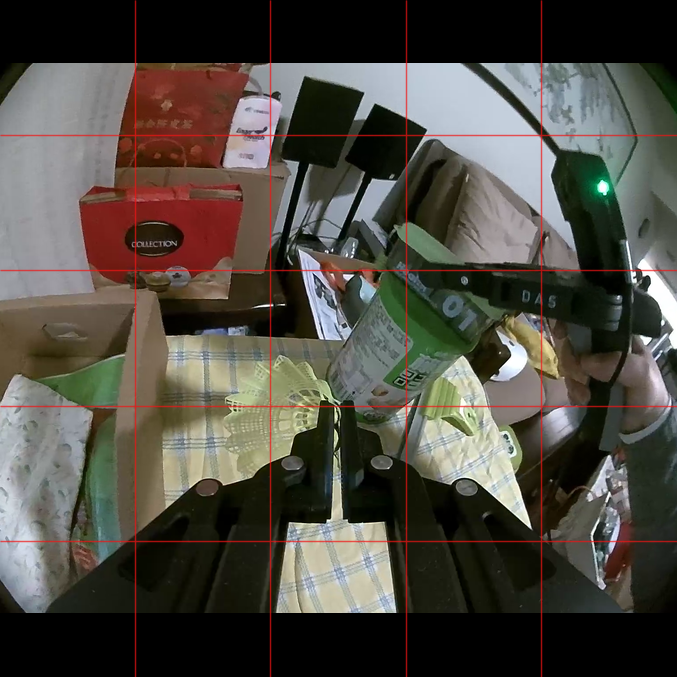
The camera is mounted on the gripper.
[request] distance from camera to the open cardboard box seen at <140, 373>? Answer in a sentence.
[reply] The open cardboard box seen at <140, 373> is at a depth of 5.7 in.
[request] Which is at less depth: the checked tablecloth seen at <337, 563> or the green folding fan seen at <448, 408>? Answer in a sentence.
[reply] Out of the checked tablecloth seen at <337, 563> and the green folding fan seen at <448, 408>, closest to the camera is the checked tablecloth.
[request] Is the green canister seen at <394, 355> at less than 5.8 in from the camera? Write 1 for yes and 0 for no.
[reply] 0
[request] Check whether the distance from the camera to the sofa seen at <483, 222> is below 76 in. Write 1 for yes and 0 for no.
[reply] 1
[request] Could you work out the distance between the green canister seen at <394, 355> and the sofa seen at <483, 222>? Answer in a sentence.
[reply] As the crow flies, the green canister seen at <394, 355> to the sofa seen at <483, 222> is 32.6 in.
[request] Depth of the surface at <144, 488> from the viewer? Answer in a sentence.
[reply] From the lens, the surface at <144, 488> is about 4.6 in away.
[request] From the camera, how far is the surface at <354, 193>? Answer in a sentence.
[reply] The surface at <354, 193> has a depth from the camera of 36.6 in.
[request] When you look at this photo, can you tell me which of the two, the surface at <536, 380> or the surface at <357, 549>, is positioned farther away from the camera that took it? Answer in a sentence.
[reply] Depth comparison of the surface at <536, 380> and the surface at <357, 549>: the farther is the surface at <536, 380>.
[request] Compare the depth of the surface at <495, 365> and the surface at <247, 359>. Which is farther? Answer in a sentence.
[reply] Of the surface at <495, 365> and the surface at <247, 359>, the more distant from the viewpoint is the surface at <495, 365>.
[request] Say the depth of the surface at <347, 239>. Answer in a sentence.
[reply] From the viewpoint of this photo, the surface at <347, 239> is 33.4 in away.
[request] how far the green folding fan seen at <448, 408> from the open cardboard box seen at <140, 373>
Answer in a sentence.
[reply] The 3D distance between the green folding fan seen at <448, 408> and the open cardboard box seen at <140, 373> comes to 12.7 in.
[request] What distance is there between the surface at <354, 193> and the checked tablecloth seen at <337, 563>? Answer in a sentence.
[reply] The vector from the surface at <354, 193> to the checked tablecloth seen at <337, 563> has a length of 41.7 in.
